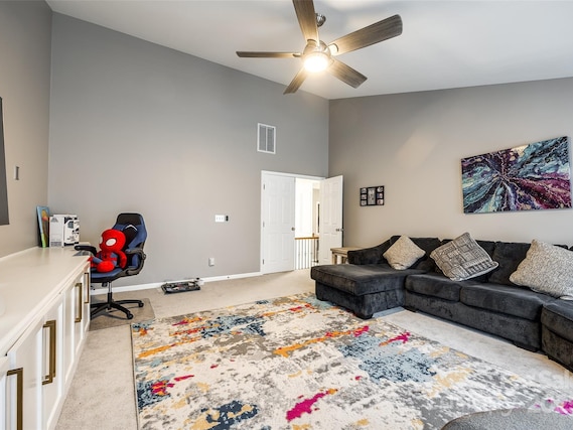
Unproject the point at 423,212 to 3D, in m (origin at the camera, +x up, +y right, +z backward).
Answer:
(0.03, 2.15, -4.22)

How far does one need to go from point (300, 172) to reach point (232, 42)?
2.63 meters

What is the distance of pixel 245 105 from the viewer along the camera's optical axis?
16.0ft

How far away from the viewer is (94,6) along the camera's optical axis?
3268 millimetres

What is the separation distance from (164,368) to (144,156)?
10.2ft

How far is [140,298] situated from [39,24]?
3.40 metres

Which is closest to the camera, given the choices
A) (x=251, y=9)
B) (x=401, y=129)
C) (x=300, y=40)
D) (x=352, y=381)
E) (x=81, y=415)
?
(x=81, y=415)

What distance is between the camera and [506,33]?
102 inches

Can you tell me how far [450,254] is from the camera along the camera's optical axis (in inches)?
129

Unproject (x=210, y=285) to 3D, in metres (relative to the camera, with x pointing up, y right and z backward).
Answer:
(-1.14, -1.23, -4.28)

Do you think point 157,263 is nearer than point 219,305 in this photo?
No

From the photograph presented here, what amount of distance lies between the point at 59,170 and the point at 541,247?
18.7 feet

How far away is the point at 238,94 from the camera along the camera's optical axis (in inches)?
189

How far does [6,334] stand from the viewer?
78 centimetres

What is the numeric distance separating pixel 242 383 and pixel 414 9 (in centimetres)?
363

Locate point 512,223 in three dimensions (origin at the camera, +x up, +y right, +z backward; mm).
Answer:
(-101, 2813, -3368)

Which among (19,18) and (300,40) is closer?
(19,18)

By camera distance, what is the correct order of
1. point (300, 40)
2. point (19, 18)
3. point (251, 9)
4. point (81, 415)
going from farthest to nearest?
point (300, 40) → point (251, 9) → point (19, 18) → point (81, 415)

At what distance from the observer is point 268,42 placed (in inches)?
148

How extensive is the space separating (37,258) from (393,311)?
361 centimetres

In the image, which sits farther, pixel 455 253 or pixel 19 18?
pixel 455 253

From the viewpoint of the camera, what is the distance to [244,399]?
1.67 metres

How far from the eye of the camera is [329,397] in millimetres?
1699
